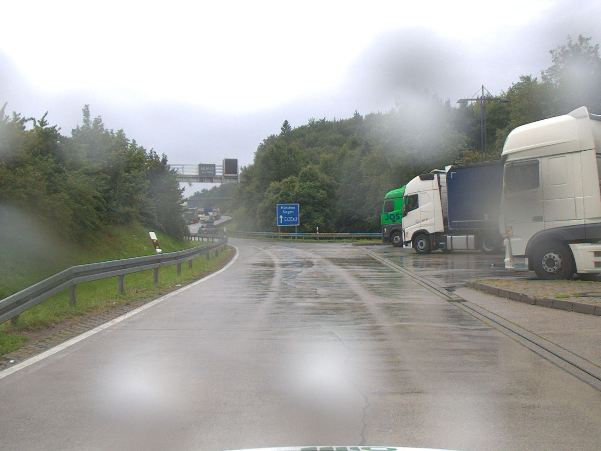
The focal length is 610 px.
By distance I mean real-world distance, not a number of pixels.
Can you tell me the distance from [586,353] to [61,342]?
21.4 ft

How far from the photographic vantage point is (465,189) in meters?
28.0

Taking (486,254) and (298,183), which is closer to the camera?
(486,254)

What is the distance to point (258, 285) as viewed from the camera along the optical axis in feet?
50.5

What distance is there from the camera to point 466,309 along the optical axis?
11.2m

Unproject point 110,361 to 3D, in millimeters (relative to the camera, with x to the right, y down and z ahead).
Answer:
(-2137, 1456, 6890)

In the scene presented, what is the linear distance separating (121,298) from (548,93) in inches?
1214

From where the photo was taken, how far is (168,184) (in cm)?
3557

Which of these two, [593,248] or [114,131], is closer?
[593,248]

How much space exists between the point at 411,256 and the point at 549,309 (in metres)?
20.3

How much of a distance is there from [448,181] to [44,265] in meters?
18.9

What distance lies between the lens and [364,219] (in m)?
77.6

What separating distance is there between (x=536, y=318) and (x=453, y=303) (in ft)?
7.93

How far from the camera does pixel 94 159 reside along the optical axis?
910 inches

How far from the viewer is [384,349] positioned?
296 inches

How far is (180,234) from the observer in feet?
137

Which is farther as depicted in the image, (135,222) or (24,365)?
(135,222)

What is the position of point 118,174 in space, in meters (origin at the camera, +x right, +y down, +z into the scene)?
(-6.96, -1.84, 23.41)

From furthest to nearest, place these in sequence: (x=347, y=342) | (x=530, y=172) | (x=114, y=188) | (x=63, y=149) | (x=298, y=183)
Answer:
(x=298, y=183)
(x=114, y=188)
(x=63, y=149)
(x=530, y=172)
(x=347, y=342)

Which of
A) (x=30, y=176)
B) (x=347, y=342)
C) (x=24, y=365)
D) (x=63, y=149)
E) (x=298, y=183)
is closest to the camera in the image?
(x=24, y=365)

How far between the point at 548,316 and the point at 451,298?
3.39m

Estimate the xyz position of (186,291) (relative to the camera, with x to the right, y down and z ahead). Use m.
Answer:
(-2.56, 1.41, 13.77)

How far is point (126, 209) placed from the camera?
82.3ft
